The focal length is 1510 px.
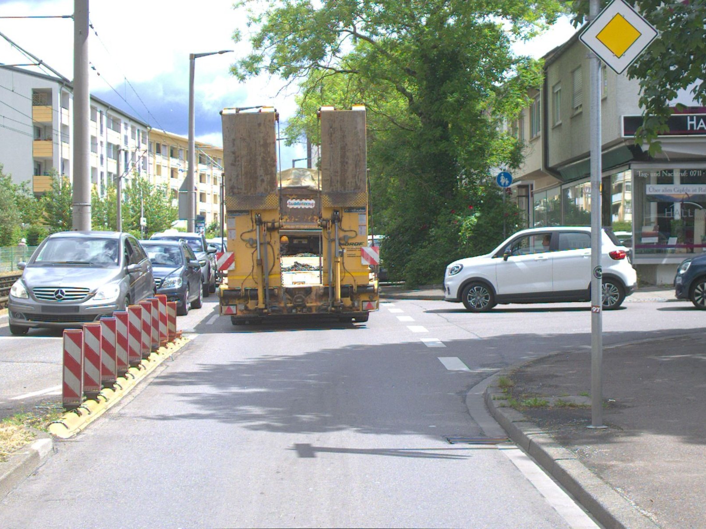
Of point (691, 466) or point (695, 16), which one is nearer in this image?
point (691, 466)

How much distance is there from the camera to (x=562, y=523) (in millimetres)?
8128

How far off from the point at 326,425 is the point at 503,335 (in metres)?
10.3

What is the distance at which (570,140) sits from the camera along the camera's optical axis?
44.5 m

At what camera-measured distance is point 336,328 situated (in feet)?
80.6

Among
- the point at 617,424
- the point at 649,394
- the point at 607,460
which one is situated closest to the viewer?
the point at 607,460

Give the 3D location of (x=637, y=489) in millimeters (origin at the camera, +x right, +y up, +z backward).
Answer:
(1624, -1275, -8661)

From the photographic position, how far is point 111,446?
35.0 feet

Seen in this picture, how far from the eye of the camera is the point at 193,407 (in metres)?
13.2

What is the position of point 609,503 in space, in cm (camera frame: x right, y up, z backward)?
(141, -130, -832)

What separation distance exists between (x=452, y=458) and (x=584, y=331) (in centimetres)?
1241

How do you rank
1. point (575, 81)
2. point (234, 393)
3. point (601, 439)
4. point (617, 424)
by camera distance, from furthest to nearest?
point (575, 81)
point (234, 393)
point (617, 424)
point (601, 439)

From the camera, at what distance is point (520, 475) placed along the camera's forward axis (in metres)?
9.75

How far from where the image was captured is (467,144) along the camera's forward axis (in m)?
40.6

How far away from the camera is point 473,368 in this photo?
56.8 ft

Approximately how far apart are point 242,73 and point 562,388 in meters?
31.8

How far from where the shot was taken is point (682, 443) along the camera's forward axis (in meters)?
10.5

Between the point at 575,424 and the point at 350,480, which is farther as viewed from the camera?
the point at 575,424

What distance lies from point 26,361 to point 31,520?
10.2 m

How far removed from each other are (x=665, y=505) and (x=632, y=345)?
1182 cm

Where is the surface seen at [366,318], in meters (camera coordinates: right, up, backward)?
(0.21, -0.90, -25.06)

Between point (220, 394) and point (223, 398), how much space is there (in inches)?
11.3

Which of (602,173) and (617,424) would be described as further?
(602,173)
